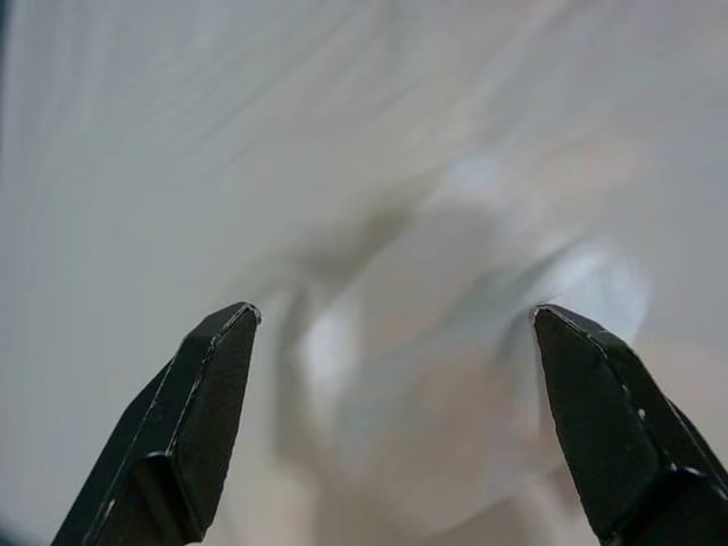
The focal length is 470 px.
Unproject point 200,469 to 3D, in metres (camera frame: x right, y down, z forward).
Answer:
(-0.027, 0.032, 0.074)

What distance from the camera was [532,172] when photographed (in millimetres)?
141

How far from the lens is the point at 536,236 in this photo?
0.130 metres

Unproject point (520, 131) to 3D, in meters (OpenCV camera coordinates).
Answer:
(0.050, -0.045, 0.151)

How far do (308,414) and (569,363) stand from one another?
99 mm

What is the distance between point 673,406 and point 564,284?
51 mm

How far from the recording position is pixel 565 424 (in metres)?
0.091

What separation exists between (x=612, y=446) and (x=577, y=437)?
0.037 feet

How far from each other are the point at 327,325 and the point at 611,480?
4.37 inches

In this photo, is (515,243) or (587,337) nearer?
(587,337)

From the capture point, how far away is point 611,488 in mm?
74

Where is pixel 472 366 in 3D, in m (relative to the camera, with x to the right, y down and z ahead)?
(0.028, 0.026, 0.123)

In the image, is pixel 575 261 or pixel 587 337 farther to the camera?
pixel 575 261

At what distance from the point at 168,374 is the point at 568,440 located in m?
0.075

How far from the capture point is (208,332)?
87mm

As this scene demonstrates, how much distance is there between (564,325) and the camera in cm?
9.6

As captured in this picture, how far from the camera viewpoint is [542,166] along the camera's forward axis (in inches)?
5.53

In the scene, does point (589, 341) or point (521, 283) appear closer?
point (589, 341)

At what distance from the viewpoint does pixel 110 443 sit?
0.067 meters

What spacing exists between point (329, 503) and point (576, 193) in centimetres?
12.3

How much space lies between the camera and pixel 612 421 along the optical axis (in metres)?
0.076
